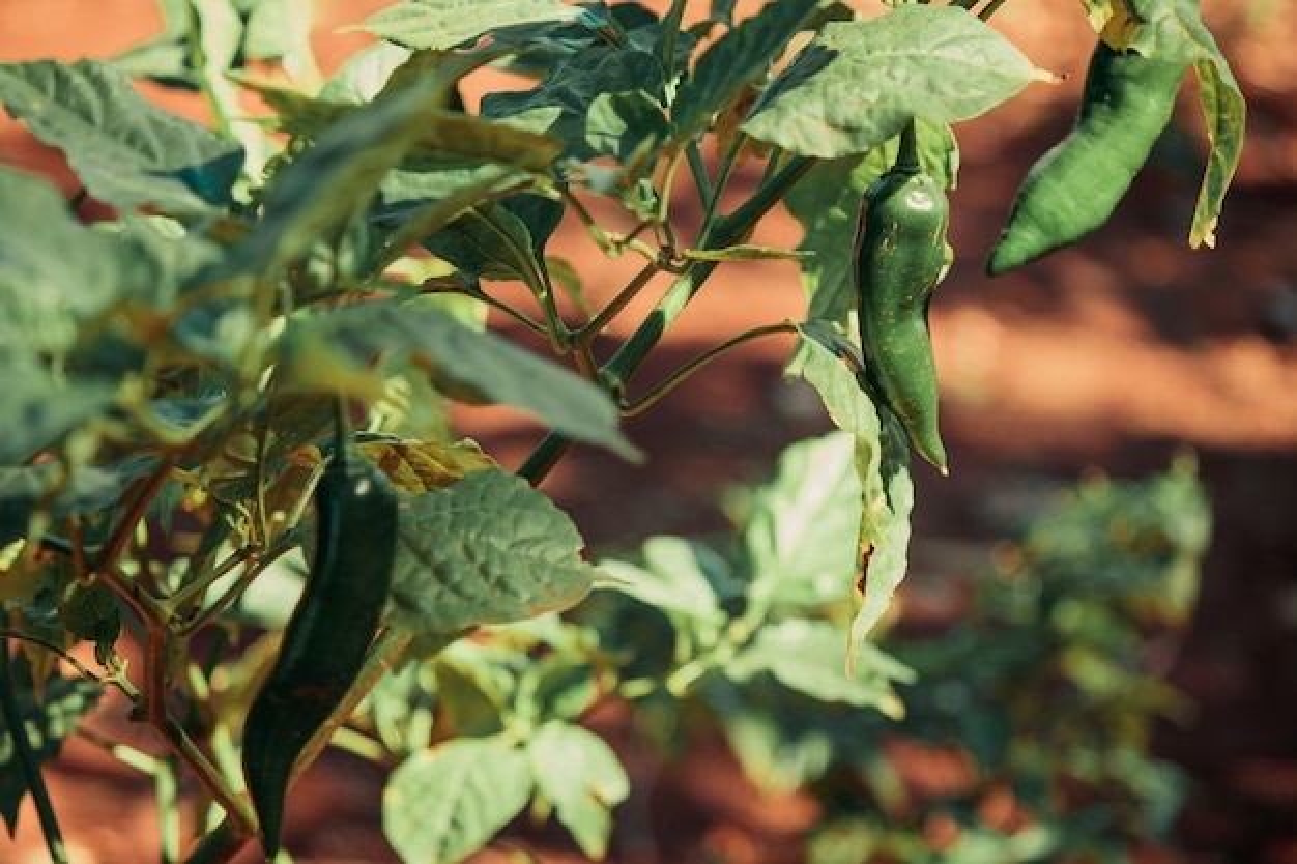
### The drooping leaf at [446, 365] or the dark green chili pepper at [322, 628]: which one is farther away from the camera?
the dark green chili pepper

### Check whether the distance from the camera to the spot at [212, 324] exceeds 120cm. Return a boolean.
false

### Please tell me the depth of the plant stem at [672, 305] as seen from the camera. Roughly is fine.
approx. 71cm

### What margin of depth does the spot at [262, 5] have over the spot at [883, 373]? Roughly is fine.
approx. 17cm

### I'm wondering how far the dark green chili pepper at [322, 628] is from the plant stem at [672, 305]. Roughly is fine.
approx. 16cm

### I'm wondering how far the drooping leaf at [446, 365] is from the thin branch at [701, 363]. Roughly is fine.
approx. 19cm

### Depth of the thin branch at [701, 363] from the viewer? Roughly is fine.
approx. 68cm

